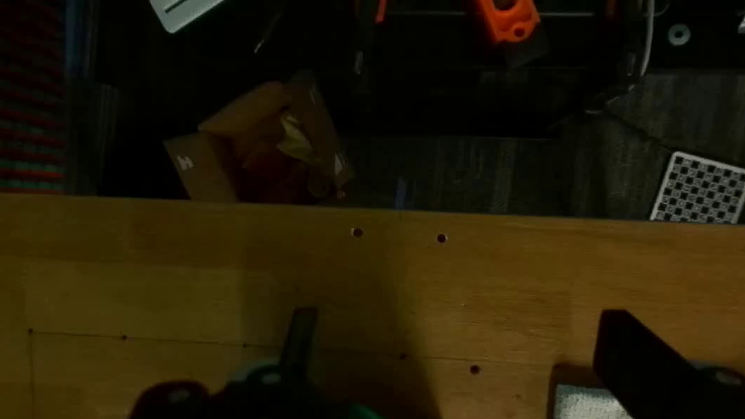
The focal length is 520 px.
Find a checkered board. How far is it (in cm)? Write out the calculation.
Pixel: (703, 190)
Opposite edges: (660, 184), (743, 206)
Span in pixels = sqrt((743 - 660)**2 + (206 - 184)**2) = 86 px
Physical span ~ 20.7 cm
Depth = focal length * physical span / span in pixels = 520 * 20.7 / 86 = 125.2 cm
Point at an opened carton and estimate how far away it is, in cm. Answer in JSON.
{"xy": [208, 168], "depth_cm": 118.8}
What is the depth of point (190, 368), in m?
0.53
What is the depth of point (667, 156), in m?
1.31
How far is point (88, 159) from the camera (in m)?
1.47
